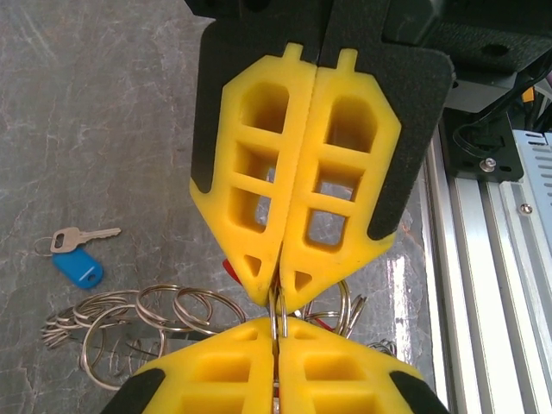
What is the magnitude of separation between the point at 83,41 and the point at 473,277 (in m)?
0.488

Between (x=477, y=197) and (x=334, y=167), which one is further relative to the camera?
(x=477, y=197)

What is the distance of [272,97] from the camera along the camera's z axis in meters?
0.079

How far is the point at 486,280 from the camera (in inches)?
10.71

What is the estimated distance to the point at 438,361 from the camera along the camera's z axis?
0.791 ft

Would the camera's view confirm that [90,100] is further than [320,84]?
Yes

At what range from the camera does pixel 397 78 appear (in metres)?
0.067

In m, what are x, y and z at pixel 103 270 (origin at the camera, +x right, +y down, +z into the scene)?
(-0.132, 0.049, 0.264)

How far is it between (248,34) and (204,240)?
225 millimetres

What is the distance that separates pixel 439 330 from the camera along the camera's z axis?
0.828 ft

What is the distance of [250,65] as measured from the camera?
0.241 ft

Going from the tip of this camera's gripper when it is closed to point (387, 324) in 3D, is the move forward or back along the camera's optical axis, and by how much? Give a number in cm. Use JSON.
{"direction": "forward", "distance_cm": 15.8}

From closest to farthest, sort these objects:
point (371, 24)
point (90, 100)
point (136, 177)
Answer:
point (371, 24) → point (136, 177) → point (90, 100)

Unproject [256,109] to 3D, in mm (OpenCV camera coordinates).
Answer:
(-4, -24, 83)

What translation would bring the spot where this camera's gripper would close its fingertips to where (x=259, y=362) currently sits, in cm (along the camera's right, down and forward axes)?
(-0.4, -0.4, -2.7)

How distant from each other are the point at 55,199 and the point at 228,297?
182mm

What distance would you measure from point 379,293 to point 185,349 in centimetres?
22.0

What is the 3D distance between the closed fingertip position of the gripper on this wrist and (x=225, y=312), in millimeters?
169

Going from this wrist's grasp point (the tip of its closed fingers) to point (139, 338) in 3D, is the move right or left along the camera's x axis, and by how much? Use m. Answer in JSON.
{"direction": "left", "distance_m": 0.095}

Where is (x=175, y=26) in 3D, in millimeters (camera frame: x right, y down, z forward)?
(-122, -231, 428)

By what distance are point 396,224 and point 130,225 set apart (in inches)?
10.12

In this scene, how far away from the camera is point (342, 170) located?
7.8 centimetres

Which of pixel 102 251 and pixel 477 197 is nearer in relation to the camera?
pixel 102 251

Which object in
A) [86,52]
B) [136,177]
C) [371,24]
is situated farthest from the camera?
[86,52]

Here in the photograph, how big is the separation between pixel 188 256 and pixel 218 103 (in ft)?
0.700

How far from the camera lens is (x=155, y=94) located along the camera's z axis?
36.5 centimetres

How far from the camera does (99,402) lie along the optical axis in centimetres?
22.1
